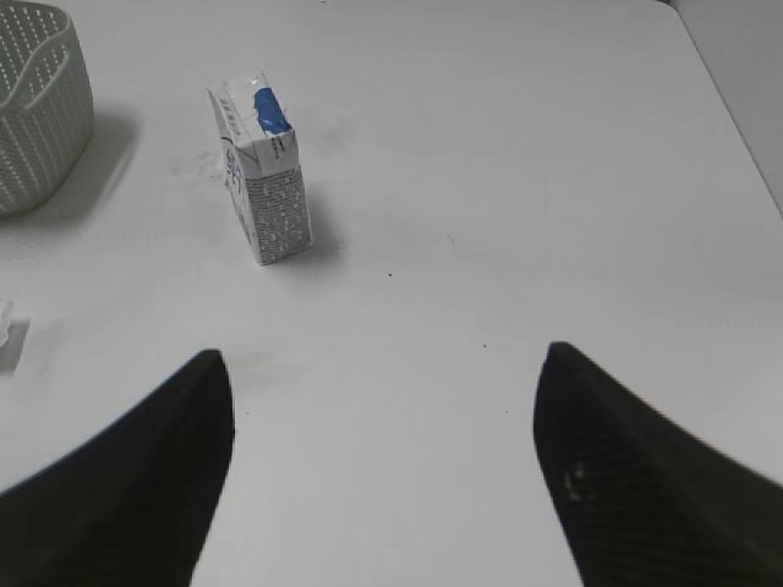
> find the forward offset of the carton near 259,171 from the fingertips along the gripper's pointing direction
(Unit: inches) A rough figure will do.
The carton near 259,171 lies ahead of the gripper tips, along the gripper axis, by 9 inches.
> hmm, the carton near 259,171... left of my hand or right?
With respect to the fingers, the carton near 259,171 is located on the left.
